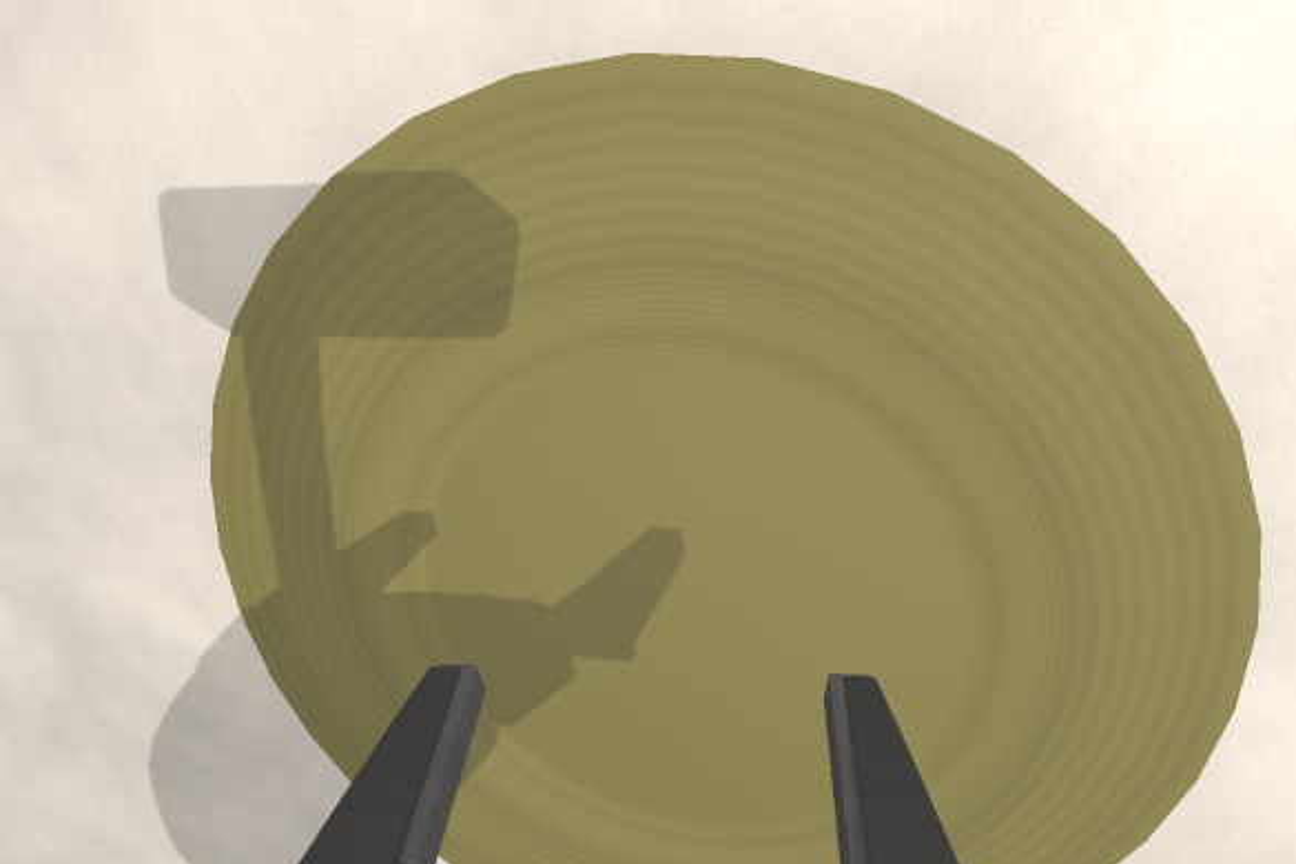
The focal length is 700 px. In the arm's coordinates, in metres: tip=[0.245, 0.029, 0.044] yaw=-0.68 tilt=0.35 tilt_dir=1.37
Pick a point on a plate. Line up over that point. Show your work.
Plate: at (736, 495)
Where the gripper would land: (726, 497)
Gap right in the picture ≈ 0.002 m
Gap up in the picture ≈ 0.000 m
Picture right, in the arm's axes = (cos(yaw), sin(yaw)) = (cos(-0.68), sin(-0.68)) = (0.778, -0.629)
Picture up, in the arm's axes = (-sin(yaw), cos(yaw)) = (0.629, 0.778)
Move = gap right * picture right + gap up * picture up = 0.002 * (0.778, -0.629) + 0.000 * (0.629, 0.778) = (0.002, -0.001) m
New position = tip + move = (0.245, 0.029) + (0.002, -0.001) = (0.247, 0.028) m
Length of the move = sqrt(0.002^2 + (-0.001)^2) = 0.002 m
Lined up before the move (within 0.02 m)? 0.002 < 0.02, so yes
